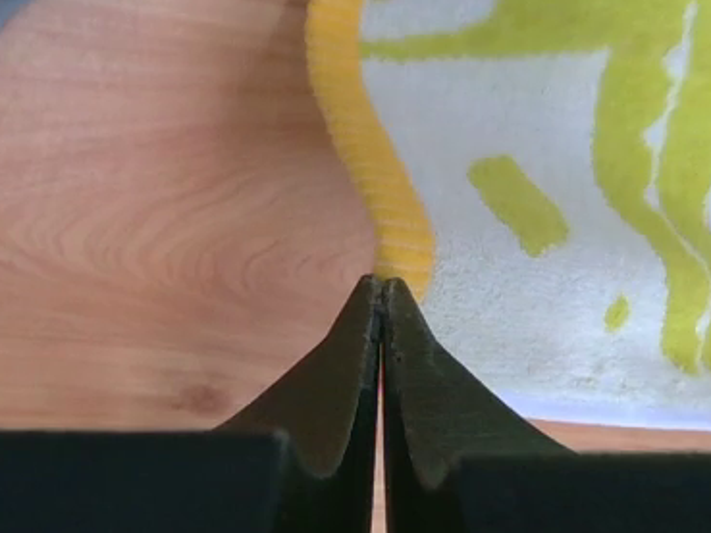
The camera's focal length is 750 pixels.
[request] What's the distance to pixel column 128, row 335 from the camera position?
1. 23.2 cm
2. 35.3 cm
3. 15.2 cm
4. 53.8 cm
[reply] 1
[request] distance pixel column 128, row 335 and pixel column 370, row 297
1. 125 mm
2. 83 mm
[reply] 1
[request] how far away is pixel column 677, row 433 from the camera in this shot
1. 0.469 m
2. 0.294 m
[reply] 2
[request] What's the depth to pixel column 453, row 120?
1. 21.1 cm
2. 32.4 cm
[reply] 1
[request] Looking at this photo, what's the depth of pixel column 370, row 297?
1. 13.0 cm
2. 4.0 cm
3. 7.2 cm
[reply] 1
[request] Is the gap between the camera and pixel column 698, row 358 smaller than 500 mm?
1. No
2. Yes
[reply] 2
